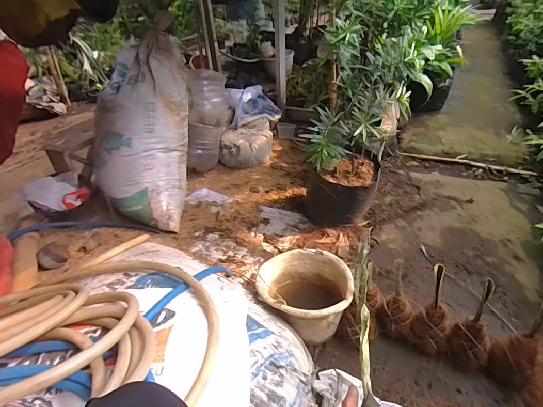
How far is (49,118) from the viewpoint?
2.215 m

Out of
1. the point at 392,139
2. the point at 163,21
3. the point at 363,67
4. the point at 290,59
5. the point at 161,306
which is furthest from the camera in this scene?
the point at 290,59

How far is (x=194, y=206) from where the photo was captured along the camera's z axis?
1418 mm

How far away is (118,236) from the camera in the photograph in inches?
50.73

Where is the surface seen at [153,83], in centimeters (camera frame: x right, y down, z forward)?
(-42.3, -42.9, 116.3)

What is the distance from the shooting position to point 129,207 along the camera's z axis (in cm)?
128.1

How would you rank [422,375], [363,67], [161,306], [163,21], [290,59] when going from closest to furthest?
[161,306] → [422,375] → [363,67] → [163,21] → [290,59]

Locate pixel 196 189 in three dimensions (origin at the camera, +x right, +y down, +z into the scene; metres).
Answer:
(-0.354, -0.067, 1.536)

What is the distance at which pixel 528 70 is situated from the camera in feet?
5.632

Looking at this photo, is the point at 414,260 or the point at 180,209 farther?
the point at 180,209

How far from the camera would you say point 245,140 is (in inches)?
63.08

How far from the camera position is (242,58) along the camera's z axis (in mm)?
2488

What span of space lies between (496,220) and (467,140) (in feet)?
2.106

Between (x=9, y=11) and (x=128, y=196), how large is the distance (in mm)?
705

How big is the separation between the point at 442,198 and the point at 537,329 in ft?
2.393

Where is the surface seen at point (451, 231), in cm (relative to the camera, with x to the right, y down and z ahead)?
(62.3, 9.5, 111.9)

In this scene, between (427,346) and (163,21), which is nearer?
(427,346)

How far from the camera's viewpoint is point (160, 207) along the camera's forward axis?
1275mm

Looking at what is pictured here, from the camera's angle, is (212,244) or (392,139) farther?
(392,139)

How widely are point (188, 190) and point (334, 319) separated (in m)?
0.984

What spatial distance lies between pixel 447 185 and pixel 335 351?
0.926m

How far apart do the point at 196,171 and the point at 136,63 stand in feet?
1.938

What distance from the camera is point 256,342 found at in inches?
25.41
